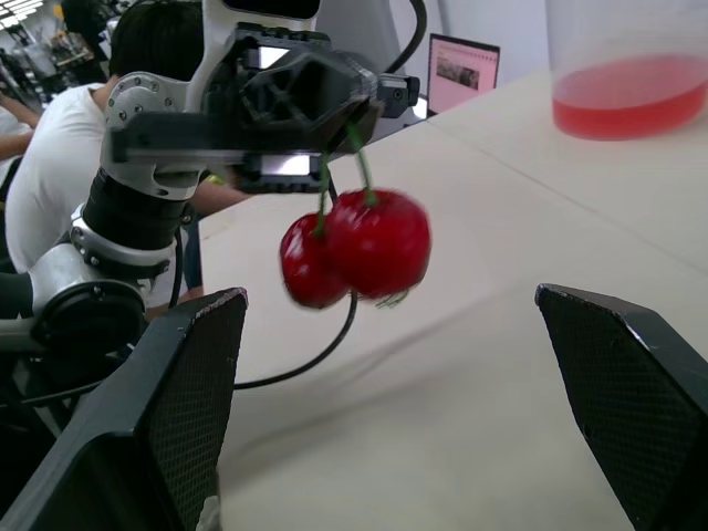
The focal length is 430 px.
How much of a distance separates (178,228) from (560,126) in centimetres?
48.0

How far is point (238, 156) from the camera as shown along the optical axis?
15.2 cm

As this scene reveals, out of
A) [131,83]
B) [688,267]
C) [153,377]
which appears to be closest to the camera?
[153,377]

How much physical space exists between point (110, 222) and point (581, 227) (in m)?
0.38

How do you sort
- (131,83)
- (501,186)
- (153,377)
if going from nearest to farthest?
1. (153,377)
2. (131,83)
3. (501,186)

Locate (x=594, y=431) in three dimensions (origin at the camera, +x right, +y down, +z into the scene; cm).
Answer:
(4.4, 3.1, 8.0)

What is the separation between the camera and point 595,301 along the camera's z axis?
0.08m

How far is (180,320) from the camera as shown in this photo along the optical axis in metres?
0.07

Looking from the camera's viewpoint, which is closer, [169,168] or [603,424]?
[603,424]

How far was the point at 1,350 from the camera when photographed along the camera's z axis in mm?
273

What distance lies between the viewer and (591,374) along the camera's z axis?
0.08 metres

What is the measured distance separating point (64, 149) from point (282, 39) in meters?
0.93

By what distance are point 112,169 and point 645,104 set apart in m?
0.53

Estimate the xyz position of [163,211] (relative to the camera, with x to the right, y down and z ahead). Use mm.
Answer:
(-127, -35, 282)

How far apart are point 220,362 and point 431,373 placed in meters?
0.26

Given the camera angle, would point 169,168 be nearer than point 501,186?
Yes

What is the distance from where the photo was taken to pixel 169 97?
0.795 ft

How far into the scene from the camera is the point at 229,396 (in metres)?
0.09

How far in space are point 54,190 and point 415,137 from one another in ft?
2.40

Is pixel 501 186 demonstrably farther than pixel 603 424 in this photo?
Yes

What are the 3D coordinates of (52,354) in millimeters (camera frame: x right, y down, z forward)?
(-200, 59, 281)

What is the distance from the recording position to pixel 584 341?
0.08 metres

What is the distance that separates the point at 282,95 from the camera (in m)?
0.12
